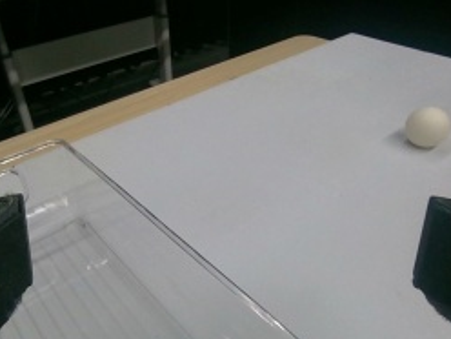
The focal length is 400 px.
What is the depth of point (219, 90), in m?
0.529
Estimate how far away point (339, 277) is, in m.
0.280
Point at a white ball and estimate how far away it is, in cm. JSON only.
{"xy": [426, 128], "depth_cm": 38.1}
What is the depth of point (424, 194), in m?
0.348
